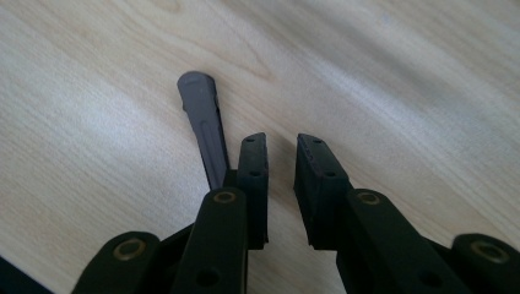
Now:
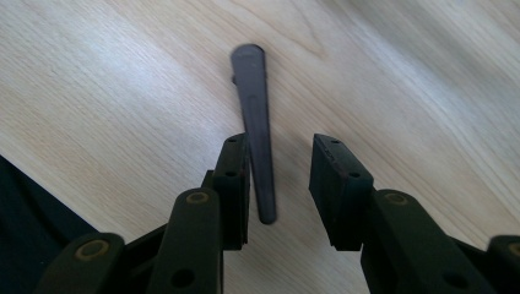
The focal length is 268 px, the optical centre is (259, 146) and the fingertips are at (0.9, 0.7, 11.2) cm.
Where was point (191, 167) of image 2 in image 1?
[154, 205]
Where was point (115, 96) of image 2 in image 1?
[67, 136]
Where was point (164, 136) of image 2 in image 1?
[120, 173]
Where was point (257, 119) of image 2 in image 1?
[211, 144]
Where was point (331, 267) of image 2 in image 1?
out of view
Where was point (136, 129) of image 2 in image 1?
[90, 168]
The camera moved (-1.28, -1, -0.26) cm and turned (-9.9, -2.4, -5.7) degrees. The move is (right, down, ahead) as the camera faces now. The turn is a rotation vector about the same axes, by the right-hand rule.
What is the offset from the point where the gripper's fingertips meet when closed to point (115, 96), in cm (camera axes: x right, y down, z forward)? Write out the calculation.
In image 1: (67, 136)
Lens distortion: small
With the camera's turn undone = (67, 136) rotated by (9.9, 2.4, 5.7) degrees = (83, 71)
Disparity in x = 83 - 115 = -32 px
Pixels from centre = 83 - 259 = -176 px
Depth = (focal length · move right - pixels from centre · move ahead) / disparity = (268 · (-1.28) - (-176) · (-0.26)) / (-32) = (-343.04 - 45.76) / (-32) = -388.8 / (-32) = 12.2 cm
Right of the camera = (x - centre x) · depth / focal length = (115 - 259) · 12.2 / 268 = -6.6 cm
Down from the camera = (y - centre y) · depth / focal length = (96 - 146) · 12.2 / 268 = -2.3 cm
From the fingertips = (right, down, depth) - fingertips = (-6.6, -2.3, 12.2) - (0.9, 0.7, 11.2) = (-7.5, -3.0, 1.0) cm
Between the fingers? no
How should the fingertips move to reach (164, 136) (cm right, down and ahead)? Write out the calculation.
In image 1: (120, 173)
Lens distortion: small
With the camera's turn undone = (120, 173) rotated by (9.9, 2.4, 5.7) degrees = (134, 113)
Disparity in x = 134 - 164 = -30 px
Pixels from centre = 134 - 259 = -125 px
Depth = (focal length · move right - pixels from centre · move ahead) / disparity = (268 · (-1.28) - (-125) · (-0.26)) / (-30) = (-343.04 - 32.5) / (-30) = -375.54 / (-30) = 12.5 cm
Right of the camera = (x - centre x) · depth / focal length = (164 - 259) · 12.5 / 268 = -4.4 cm
Down from the camera = (y - centre y) · depth / focal length = (136 - 146) · 12.5 / 268 = -0.5 cm
From the fingertips = (right, down, depth) - fingertips = (-4.4, -0.5, 12.5) - (0.9, 0.7, 11.2) = (-5.3, -1.2, 1.3) cm
Between the fingers? no
